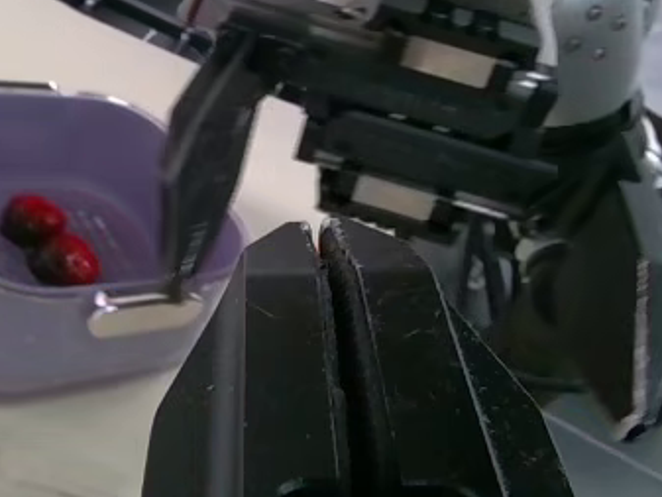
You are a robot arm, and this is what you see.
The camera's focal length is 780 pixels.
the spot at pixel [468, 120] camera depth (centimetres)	16.3
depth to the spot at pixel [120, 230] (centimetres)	42.5
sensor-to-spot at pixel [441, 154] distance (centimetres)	16.9
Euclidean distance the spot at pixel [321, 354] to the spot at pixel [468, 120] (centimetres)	10.5
